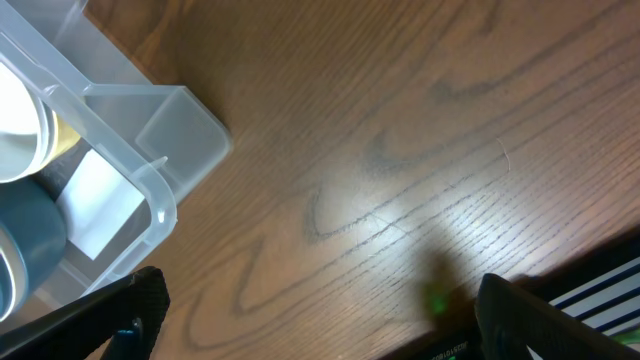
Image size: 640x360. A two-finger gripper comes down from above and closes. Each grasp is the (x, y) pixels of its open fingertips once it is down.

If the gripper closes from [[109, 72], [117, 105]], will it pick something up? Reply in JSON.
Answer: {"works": true}

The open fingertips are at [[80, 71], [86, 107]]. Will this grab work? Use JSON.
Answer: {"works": false, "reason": "misses"}

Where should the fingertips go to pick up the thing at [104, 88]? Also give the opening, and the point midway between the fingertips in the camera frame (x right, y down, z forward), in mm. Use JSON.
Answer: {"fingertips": [[108, 71], [116, 107]], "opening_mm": 31, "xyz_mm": [-181, -79, 285]}

